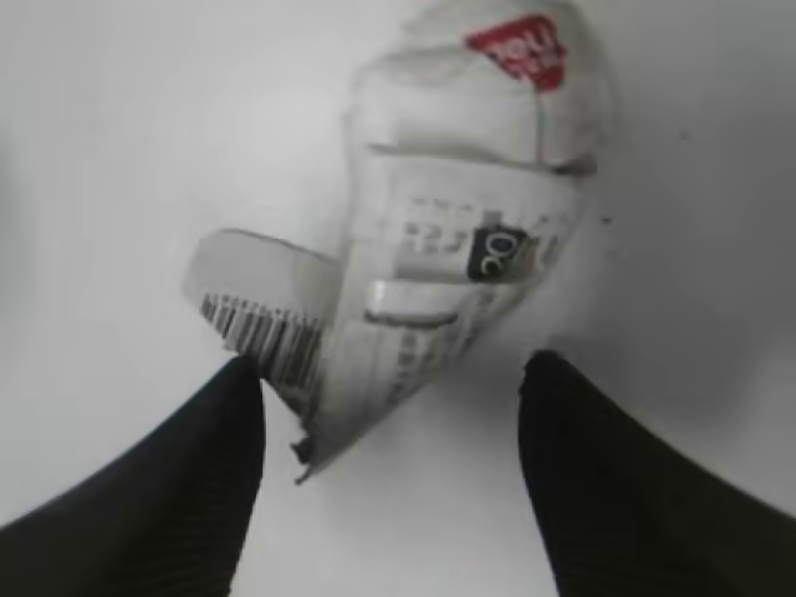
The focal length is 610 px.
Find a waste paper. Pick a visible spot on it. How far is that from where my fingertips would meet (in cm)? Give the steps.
Where the fingertips would meet: pixel (394, 404), depth: about 12.1 cm
Waste paper: pixel (435, 223), depth: about 11.8 cm
Forward = object depth - fingertip depth = 11.8 - 12.1 = -0.3 cm
Right of the fingertips: about 0.8 cm
Down from the fingertips: about -3.6 cm
Distance = sqrt(forward^2 + right^2 + down^2) = sqrt((-0.3)^2 + 0.8^2 + (-3.6)^2) = 3.7 cm
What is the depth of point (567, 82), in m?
0.110
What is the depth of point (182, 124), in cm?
12.0
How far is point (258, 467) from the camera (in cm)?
11.6
